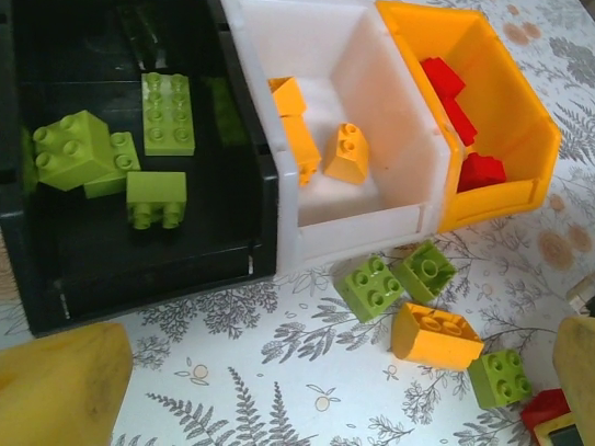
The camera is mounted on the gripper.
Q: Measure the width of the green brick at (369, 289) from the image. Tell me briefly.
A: Something like 0.035 m.
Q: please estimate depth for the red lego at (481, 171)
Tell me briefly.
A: Depth: 0.350 m.
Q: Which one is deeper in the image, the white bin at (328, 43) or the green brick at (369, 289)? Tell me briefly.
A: The more distant is the white bin.
